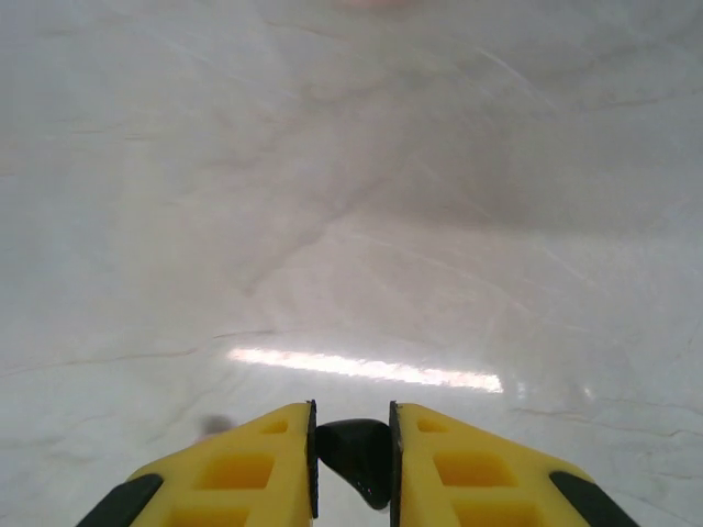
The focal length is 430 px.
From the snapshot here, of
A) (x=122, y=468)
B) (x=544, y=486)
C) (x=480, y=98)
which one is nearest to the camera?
(x=544, y=486)

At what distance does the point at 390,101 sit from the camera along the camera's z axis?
127 mm

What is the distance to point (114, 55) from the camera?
14.1 centimetres

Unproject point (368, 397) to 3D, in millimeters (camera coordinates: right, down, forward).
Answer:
(8, 49, 158)

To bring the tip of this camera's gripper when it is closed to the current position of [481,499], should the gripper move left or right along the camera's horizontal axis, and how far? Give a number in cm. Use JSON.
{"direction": "right", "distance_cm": 1.6}

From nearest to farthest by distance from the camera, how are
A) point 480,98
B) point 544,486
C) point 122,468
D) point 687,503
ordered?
point 544,486, point 480,98, point 687,503, point 122,468

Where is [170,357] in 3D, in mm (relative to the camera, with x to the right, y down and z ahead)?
(-71, 37, 174)

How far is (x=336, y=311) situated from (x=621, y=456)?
107mm

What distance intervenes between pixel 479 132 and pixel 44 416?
0.225 m

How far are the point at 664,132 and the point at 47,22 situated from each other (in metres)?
0.192

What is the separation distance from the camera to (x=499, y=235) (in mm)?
131

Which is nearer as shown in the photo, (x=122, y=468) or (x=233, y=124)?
(x=233, y=124)

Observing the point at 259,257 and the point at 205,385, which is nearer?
the point at 259,257

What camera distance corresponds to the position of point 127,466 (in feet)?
0.653

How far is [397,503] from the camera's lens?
3.14 inches

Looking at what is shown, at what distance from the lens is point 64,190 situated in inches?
6.35

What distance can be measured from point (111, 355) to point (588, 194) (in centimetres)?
18.7

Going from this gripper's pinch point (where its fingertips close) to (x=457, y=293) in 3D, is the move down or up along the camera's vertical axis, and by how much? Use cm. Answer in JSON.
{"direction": "up", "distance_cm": 2.6}

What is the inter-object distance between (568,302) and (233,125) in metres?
0.120

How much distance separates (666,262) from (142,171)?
0.556 feet

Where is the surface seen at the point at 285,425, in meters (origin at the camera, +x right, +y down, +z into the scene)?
(-0.011, 0.030, 0.079)

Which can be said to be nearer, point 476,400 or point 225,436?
point 225,436

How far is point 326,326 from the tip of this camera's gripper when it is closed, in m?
0.063

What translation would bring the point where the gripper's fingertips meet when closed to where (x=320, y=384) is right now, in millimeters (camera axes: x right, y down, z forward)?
(-11, 10, 69)

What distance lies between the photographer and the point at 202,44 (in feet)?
0.438

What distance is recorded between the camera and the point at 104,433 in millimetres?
196

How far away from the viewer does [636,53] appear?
0.110m
